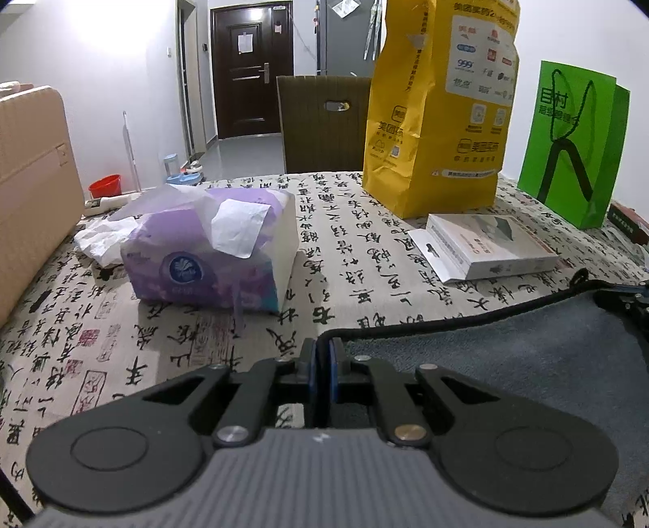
Camera-wise, point [498, 350] or point [488, 231], which is closer?
Answer: point [498, 350]
Please tell me the depth of point [497, 291] as seen from the camera. Measure in centimeters. Roughly is fine. Spell it out.
Answer: twenty-five centimetres
Find the depth of point [420, 355]. Measure in centimeters. Roughly is fine. Spell it out.
Answer: eighteen centimetres
